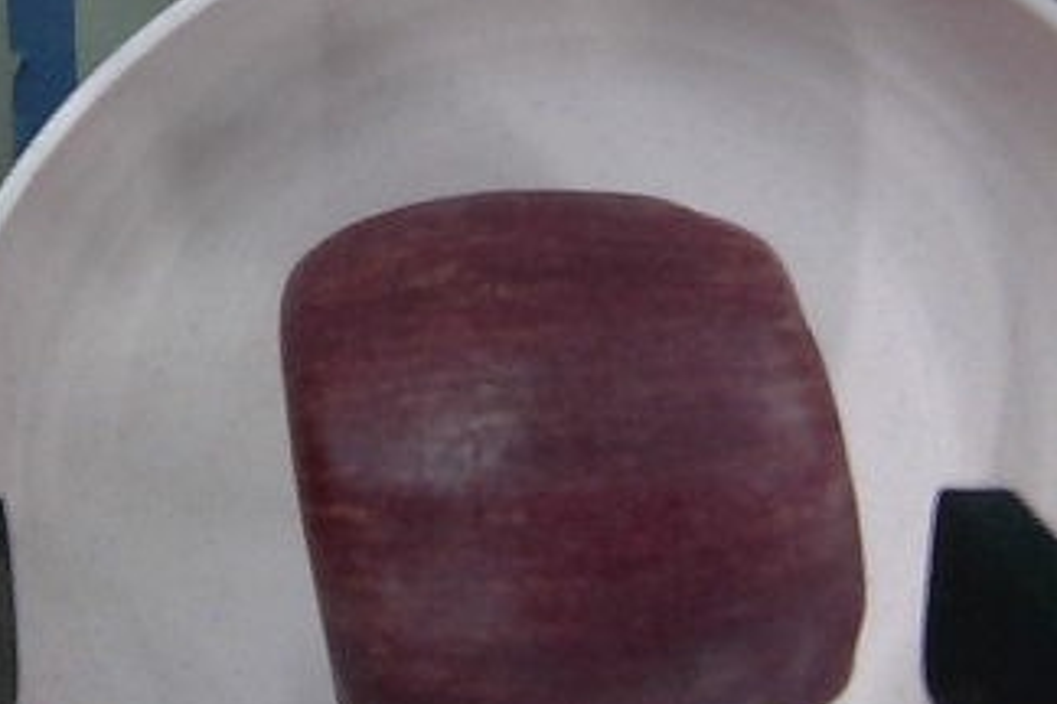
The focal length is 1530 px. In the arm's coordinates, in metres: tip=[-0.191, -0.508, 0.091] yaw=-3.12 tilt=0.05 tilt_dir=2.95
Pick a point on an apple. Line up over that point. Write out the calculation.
Apple: at (566, 539)
Going straight down, the gripper lands at: (463, 531)
Error right in the picture ≈ 0.011 m
Error up in the picture ≈ -0.001 m
Picture right, in the arm's axes = (cos(yaw), sin(yaw)) = (cos(-3.12), sin(-3.12)) = (-1.000, -0.022)
Picture up, in the arm's axes = (-sin(yaw), cos(yaw)) = (0.022, -1.000)
Move = error right × picture right + error up × picture up = 0.011 × (-1.000, -0.022) + (-0.001) × (0.022, -1.000) = (-0.011, 0.001) m
Target = tip + move = (-0.191, -0.508) + (-0.011, 0.001) = (-0.202, -0.507) m
Length of the move = √((-0.011)² + 0.001²) = 0.011 m
Lined up already (within 0.02 m)? 0.011 < 0.02, so yes
